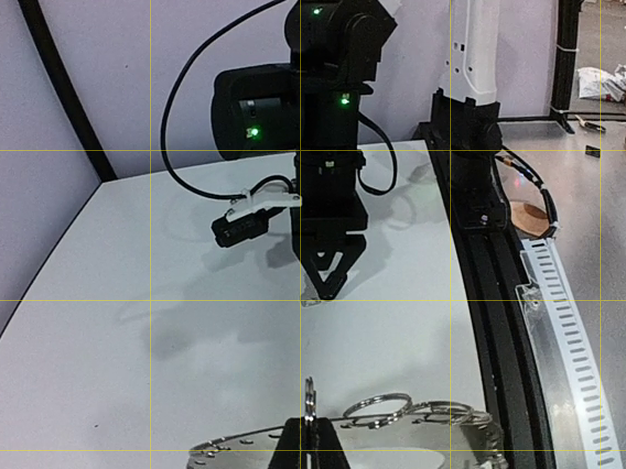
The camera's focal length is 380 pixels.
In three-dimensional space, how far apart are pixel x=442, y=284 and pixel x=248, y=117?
~0.284 m
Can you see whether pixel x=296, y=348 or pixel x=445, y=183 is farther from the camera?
pixel x=445, y=183
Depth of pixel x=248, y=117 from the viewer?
~0.261 m
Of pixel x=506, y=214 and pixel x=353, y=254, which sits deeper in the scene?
pixel x=506, y=214
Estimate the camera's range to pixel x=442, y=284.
~0.413 m
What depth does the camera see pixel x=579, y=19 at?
~0.490 m
